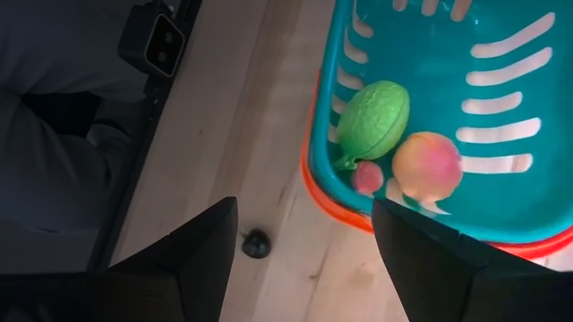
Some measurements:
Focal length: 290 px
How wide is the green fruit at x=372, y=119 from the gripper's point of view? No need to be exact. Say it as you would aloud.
five centimetres

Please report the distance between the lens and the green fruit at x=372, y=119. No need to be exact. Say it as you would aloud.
twenty-two centimetres

